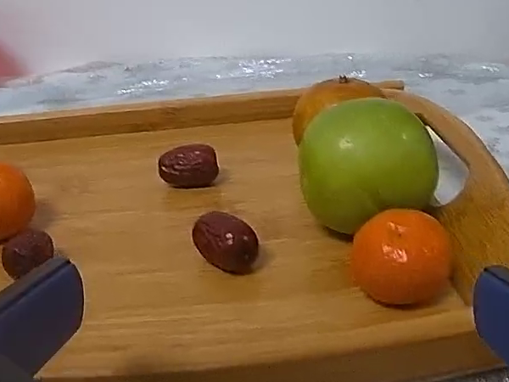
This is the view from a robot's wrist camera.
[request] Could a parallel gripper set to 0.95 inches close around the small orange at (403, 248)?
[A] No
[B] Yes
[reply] [A]
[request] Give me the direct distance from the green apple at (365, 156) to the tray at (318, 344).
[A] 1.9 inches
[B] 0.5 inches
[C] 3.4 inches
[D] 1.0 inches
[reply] [C]
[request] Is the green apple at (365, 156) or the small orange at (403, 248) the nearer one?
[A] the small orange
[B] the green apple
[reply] [A]
